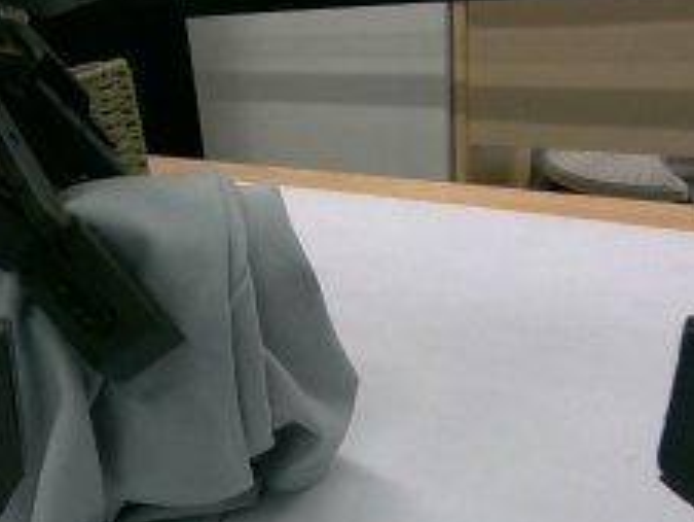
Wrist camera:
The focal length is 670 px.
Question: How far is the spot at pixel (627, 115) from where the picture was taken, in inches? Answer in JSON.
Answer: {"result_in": 56.6}

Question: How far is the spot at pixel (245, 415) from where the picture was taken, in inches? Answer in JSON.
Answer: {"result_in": 8.4}

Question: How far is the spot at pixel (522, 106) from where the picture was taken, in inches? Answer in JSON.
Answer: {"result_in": 60.5}

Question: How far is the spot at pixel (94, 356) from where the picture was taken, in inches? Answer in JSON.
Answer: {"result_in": 7.1}

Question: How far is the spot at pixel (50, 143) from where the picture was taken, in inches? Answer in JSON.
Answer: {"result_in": 9.0}

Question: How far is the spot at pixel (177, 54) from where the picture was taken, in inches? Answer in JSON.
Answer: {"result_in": 62.2}

